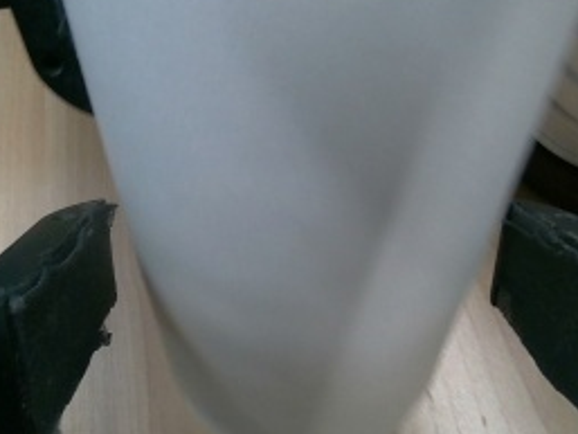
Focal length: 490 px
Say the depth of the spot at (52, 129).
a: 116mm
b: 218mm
b

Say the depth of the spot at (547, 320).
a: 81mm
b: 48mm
a

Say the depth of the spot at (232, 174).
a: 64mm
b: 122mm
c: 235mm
a

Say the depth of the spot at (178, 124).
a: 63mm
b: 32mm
a

